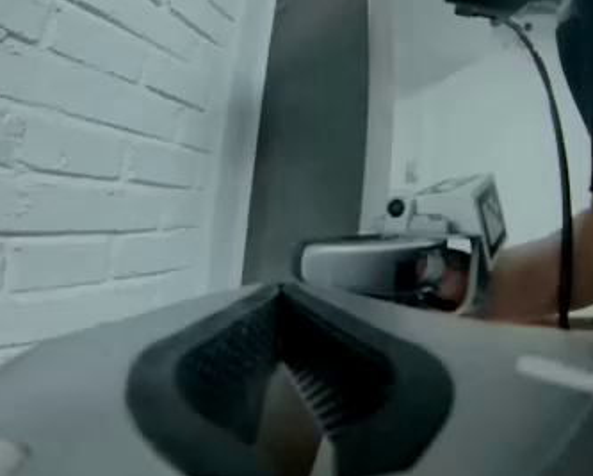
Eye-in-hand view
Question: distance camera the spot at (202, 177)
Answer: 40.1 centimetres

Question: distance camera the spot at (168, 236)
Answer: 37.2 centimetres

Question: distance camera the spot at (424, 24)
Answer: 196.2 centimetres

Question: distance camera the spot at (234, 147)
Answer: 43.9 centimetres

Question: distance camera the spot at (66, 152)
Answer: 21.0 centimetres

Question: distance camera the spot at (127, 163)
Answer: 27.9 centimetres

